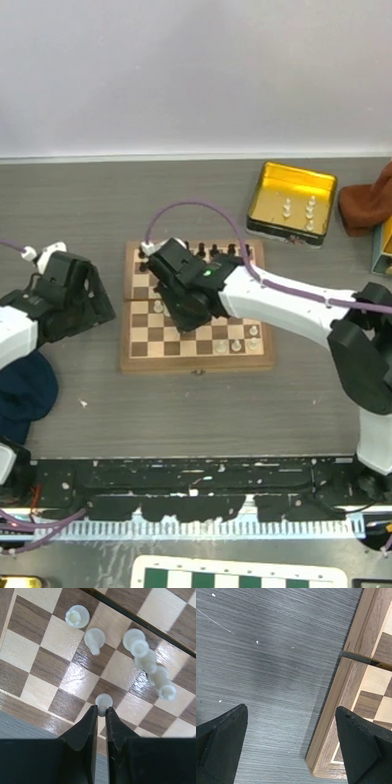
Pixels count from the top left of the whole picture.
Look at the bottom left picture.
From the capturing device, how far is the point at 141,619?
150mm

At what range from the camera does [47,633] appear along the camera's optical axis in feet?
0.507

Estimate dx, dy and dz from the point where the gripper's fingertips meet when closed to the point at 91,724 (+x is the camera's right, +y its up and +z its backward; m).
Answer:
(-0.006, -0.002, 0.051)

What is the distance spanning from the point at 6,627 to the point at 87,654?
73mm

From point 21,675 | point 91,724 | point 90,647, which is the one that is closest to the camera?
point 91,724

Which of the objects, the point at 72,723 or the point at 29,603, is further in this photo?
the point at 72,723

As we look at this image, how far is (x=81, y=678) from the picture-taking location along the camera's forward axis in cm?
16.9

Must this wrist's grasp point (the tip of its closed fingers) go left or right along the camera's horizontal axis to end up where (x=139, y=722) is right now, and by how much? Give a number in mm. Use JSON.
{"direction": "right", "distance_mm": 41}

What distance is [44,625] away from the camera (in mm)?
152

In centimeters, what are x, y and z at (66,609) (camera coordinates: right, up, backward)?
(-2.5, 6.2, -14.6)

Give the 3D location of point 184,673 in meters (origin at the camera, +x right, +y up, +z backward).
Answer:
(0.081, 0.012, -0.161)

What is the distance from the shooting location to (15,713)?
0.623 ft

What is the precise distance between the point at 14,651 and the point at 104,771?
0.195 metres

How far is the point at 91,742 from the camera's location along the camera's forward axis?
75 mm

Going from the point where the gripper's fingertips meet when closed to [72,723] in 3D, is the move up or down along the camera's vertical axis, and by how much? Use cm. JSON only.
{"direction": "down", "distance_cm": 2.0}

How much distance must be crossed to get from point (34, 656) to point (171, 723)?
6.00 inches

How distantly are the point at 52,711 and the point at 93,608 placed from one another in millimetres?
108

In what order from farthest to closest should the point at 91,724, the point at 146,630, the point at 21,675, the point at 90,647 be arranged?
the point at 21,675 → the point at 146,630 → the point at 90,647 → the point at 91,724

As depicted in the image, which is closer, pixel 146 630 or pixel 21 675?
pixel 146 630

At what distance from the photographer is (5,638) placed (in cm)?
15.9

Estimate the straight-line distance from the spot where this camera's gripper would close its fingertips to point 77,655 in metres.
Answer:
0.053

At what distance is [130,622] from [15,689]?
0.128 metres

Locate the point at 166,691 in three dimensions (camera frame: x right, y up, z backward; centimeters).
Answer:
(5.0, -0.4, -12.7)

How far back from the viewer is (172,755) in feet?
0.102

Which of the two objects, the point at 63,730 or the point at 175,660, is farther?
the point at 63,730

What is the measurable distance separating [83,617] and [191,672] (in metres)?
0.109

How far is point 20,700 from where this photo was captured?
7.21 inches
